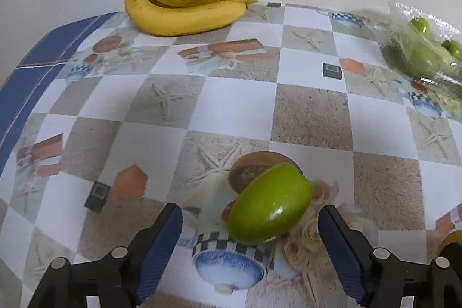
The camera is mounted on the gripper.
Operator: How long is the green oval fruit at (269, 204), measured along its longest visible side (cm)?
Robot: Roughly 5.3 cm at its longest.
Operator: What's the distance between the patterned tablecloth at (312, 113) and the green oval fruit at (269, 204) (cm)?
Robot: About 10.0 cm, straight-line.
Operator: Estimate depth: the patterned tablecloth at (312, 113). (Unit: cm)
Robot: 18.8 cm from the camera.
